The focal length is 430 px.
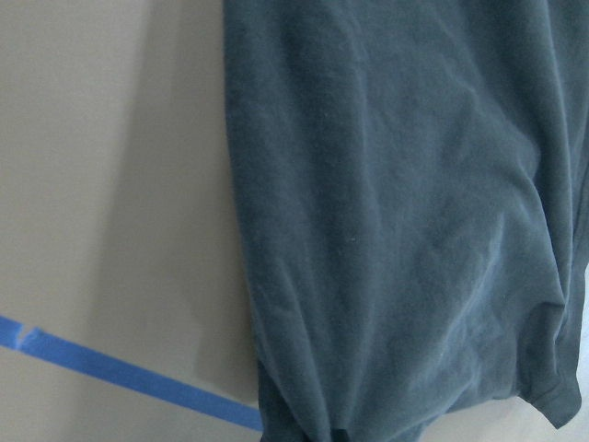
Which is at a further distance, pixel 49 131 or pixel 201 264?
pixel 201 264

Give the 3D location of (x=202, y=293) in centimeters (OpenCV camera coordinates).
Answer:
(-3.9, 2.9, 18.0)

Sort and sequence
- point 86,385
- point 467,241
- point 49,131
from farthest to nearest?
point 467,241 > point 86,385 > point 49,131

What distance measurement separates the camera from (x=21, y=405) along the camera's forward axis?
0.16 metres

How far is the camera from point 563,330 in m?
0.32

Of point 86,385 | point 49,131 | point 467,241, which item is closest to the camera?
point 49,131

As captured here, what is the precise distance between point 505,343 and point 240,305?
0.20 meters

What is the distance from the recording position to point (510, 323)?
0.953 feet

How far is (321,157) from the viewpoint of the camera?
168 millimetres

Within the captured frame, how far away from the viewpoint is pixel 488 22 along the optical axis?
23.3 centimetres

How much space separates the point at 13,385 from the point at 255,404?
0.332 feet

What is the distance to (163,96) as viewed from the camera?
15.8 centimetres

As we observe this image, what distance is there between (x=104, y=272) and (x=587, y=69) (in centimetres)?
33.1

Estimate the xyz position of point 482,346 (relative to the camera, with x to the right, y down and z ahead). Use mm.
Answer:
(119, 78, 272)

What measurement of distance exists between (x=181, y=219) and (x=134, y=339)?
51 mm

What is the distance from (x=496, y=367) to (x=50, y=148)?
288 millimetres

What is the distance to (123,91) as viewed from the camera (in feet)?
0.50

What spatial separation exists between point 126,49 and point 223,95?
3.7 centimetres

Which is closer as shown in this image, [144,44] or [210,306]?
[144,44]

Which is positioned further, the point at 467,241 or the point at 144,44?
the point at 467,241

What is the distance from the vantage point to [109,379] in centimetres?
16.9

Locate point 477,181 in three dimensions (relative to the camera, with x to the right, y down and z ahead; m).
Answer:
(0.100, -0.023, 0.234)

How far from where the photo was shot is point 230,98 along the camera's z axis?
160 mm
